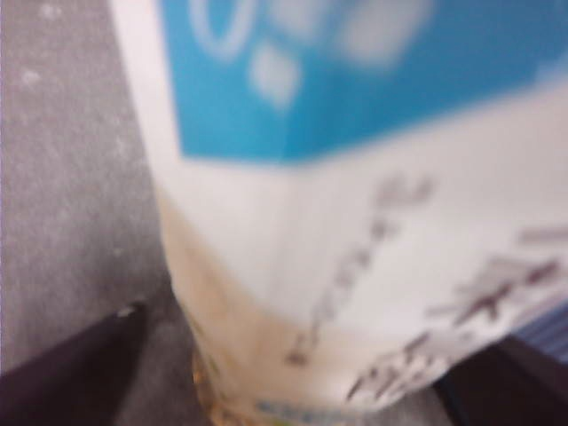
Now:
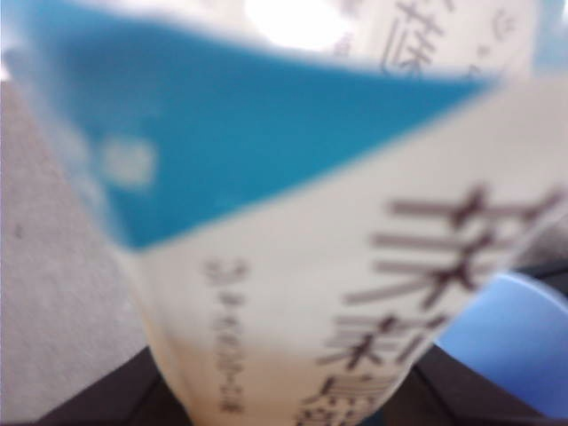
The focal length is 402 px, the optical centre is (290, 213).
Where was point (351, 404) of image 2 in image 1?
moved
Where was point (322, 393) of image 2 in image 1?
moved
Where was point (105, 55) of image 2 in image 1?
out of view
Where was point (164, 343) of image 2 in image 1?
on the gripper
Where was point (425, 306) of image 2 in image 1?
moved
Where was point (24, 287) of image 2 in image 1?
out of view
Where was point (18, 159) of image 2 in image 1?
out of view
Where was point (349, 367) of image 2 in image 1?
moved
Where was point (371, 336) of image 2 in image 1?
on the gripper
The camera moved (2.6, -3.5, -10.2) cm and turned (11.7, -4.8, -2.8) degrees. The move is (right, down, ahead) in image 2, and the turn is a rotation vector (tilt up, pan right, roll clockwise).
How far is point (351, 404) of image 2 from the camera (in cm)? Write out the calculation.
Match in image 1: it moved, so can't triangulate
Depth by eye ≈ 7.2 cm
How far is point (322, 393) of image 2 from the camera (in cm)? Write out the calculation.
Match in image 1: it moved, so can't triangulate
Depth by eye ≈ 6.1 cm
